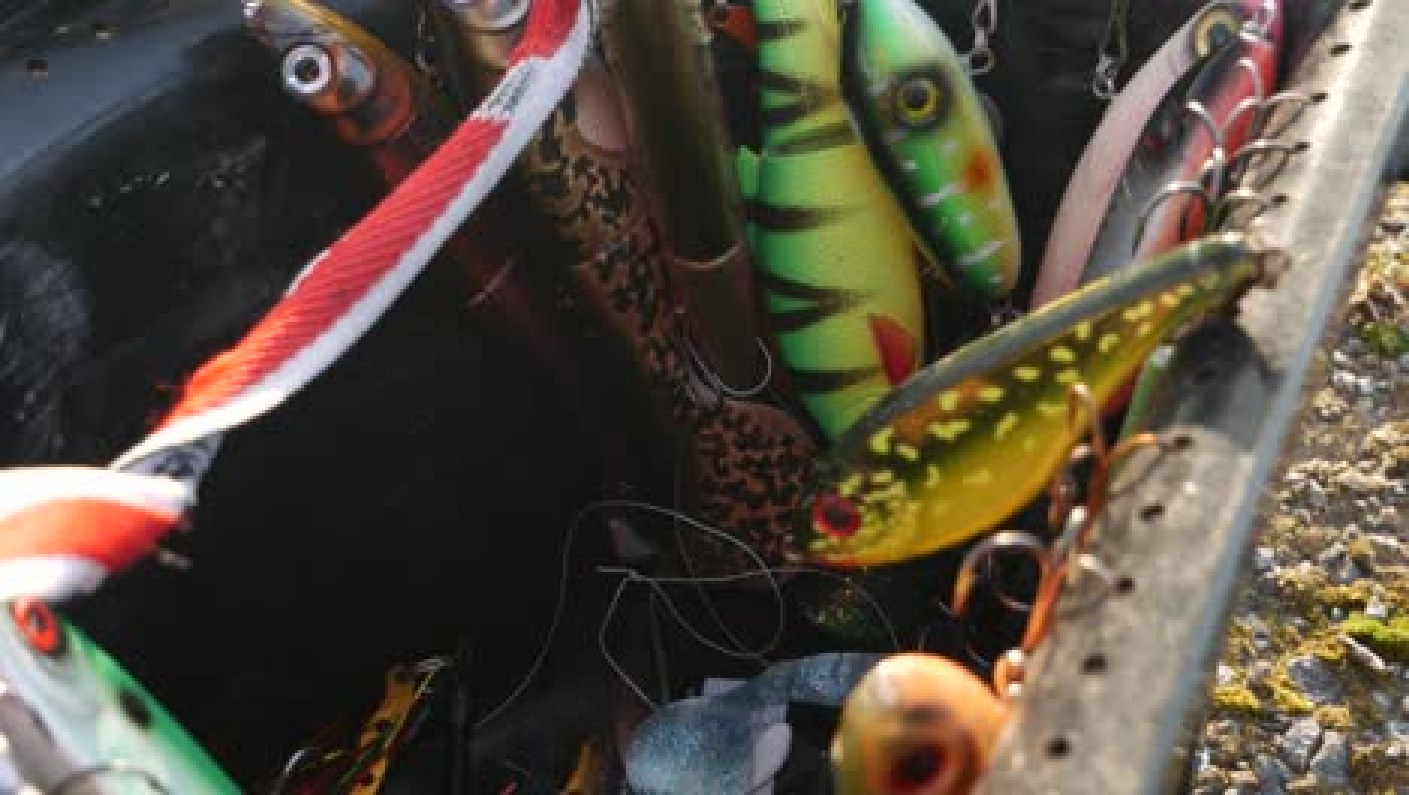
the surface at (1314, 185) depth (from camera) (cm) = 46
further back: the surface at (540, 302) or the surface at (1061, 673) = surface at (540, 302)
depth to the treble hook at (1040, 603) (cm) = 43
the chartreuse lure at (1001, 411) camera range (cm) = 49
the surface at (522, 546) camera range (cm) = 68
